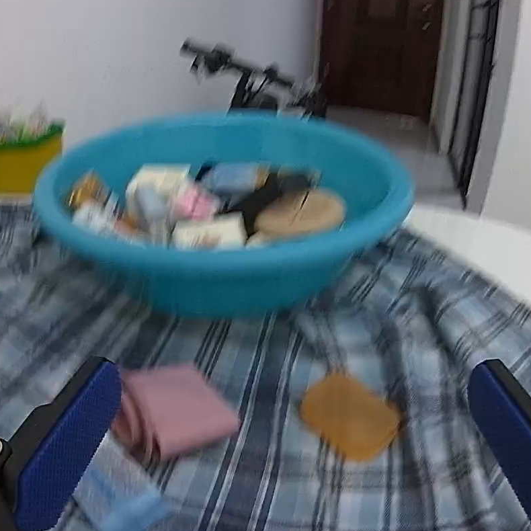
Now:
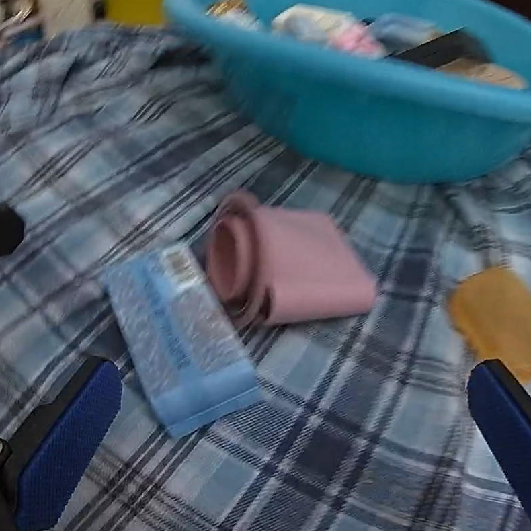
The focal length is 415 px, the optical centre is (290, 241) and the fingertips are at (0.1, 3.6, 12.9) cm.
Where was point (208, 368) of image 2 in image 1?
[129, 497]
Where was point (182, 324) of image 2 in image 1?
[103, 471]
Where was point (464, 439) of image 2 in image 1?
[328, 508]
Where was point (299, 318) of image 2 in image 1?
[184, 449]
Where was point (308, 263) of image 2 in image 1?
[181, 409]
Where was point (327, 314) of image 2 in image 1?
[204, 442]
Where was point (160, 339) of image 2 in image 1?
[91, 482]
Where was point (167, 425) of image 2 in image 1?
out of view
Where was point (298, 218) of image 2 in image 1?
[169, 375]
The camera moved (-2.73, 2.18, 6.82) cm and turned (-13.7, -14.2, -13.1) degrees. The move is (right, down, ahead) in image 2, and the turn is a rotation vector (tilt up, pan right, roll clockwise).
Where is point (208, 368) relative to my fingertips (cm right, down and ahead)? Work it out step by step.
Match in image 1: (129, 497)
Lens distortion: too large to triangulate
Depth ≈ 14.4 cm
Right of the camera ≈ -3.0 cm
Down from the camera ≈ 4.6 cm
Offset = (right, down, depth) − fingertips = (-3.0, 4.6, 14.4) − (0.1, 3.6, 12.9) = (-3.1, 1.0, 1.5) cm
Would closing now pinch that exact spot? maybe
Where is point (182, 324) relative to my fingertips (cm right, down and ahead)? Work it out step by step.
Match in image 1: (103, 471)
Lens distortion: too large to triangulate
Depth ≈ 15.7 cm
Right of the camera ≈ -4.3 cm
Down from the camera ≈ 3.3 cm
Offset = (right, down, depth) − fingertips = (-4.3, 3.3, 15.7) − (0.1, 3.6, 12.9) = (-4.4, -0.3, 2.8) cm
Would closing now pinch that exact spot? no
